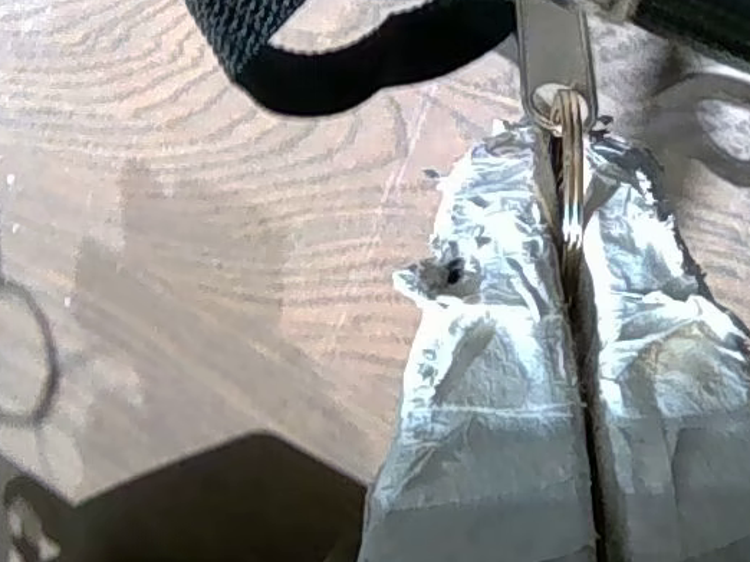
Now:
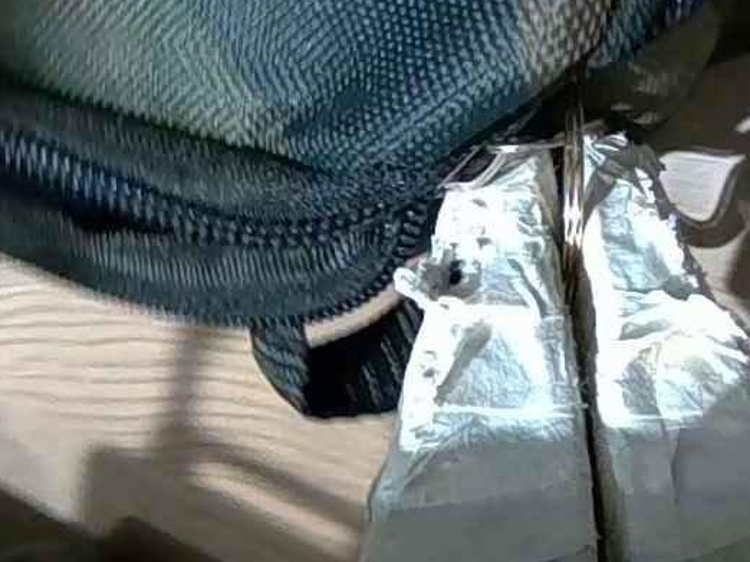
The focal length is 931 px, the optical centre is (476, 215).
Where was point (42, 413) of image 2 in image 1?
[373, 377]
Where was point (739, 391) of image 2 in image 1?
on the gripper
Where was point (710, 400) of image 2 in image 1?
on the gripper
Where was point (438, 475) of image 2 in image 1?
on the gripper
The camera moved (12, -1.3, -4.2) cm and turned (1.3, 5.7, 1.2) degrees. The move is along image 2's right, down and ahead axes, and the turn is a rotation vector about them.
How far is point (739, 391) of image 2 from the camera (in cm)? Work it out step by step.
Same point in image 1: it moves with the camera, so can't triangulate
Depth by eye ≈ 9.7 cm
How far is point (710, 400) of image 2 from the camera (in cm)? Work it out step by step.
Same point in image 1: it moves with the camera, so can't triangulate
Depth by eye ≈ 9.6 cm
